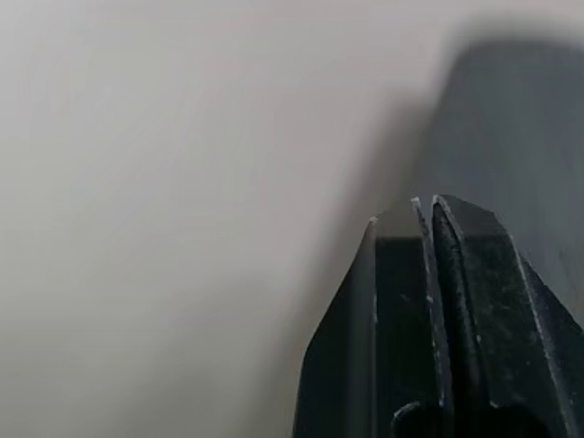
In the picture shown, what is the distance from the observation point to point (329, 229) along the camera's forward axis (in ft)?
0.532

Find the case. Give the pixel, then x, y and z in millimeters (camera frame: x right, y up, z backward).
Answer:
(556,144), at (60, 17, -134)

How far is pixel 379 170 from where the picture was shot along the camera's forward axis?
0.544 feet

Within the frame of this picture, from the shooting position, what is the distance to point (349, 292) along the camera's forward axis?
7.2 cm

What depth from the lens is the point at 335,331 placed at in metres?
0.067

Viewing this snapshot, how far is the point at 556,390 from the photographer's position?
5.7cm

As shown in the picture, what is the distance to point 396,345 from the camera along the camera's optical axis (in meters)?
0.063

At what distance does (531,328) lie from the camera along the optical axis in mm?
62

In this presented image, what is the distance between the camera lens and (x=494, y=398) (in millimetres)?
57
